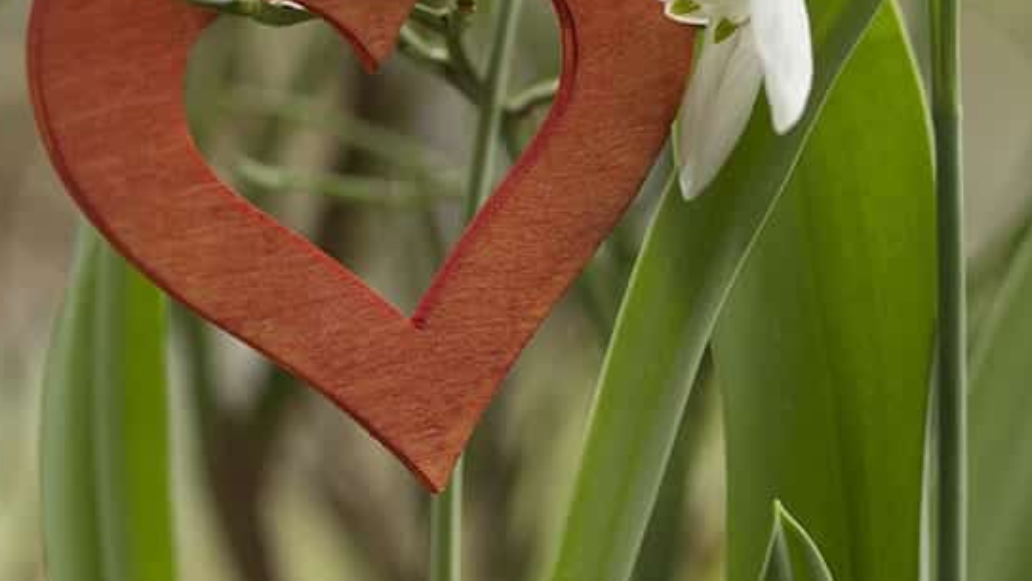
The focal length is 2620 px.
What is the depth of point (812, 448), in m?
0.26
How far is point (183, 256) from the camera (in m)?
0.23
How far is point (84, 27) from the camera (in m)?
0.23
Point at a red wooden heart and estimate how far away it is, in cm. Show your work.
Pixel: (366, 2)
Edges: (35, 20), (629, 202)
Apparent size = sqrt((629 - 35)**2 + (202 - 20)**2) = 621 px
True size ~ 5.6 cm
Depth = focal length * true size / apparent size = 2620 * 5.6 / 621 = 23.6 cm
